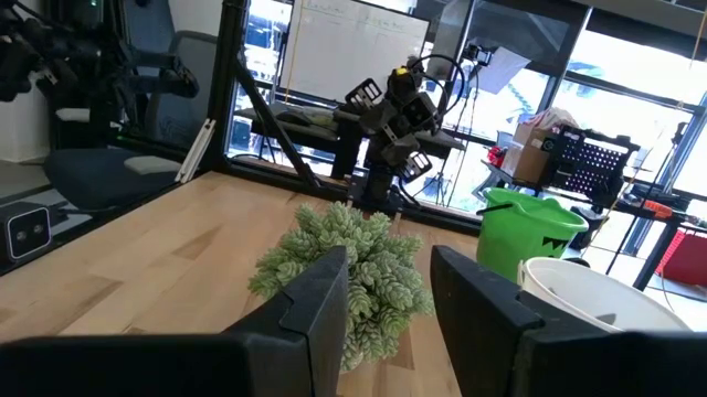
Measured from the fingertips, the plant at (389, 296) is 17cm away.
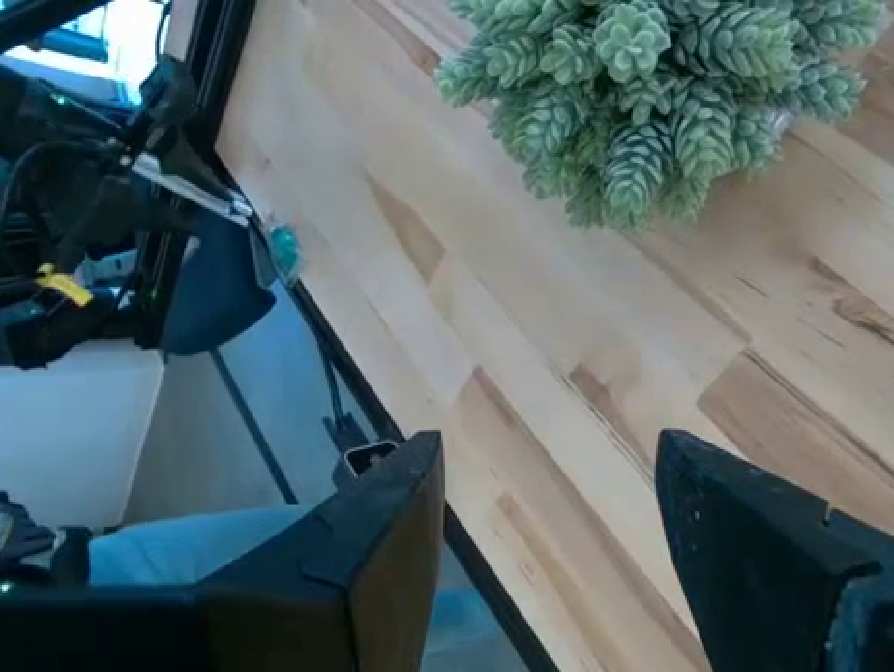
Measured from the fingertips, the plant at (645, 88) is 13cm away.
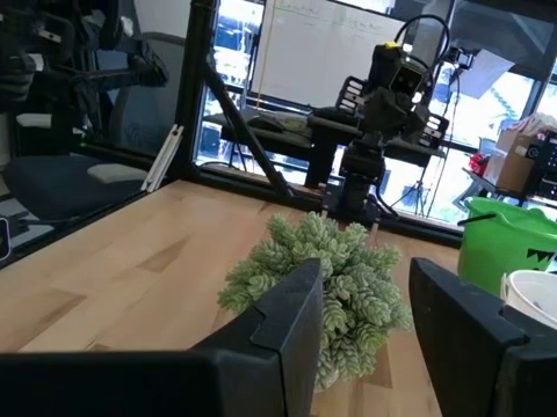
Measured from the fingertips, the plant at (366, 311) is 17cm away.
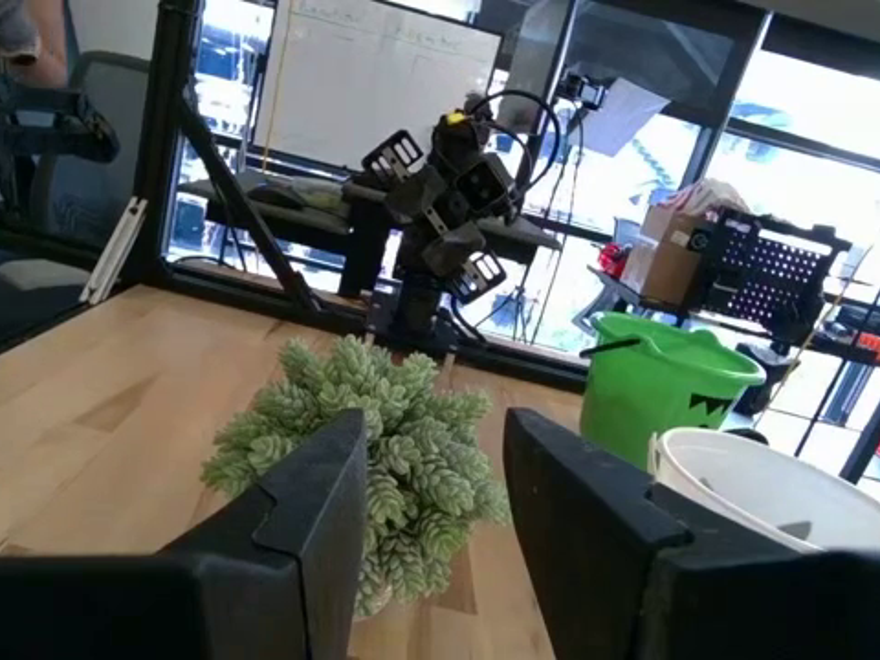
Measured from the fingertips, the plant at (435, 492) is 17cm away.
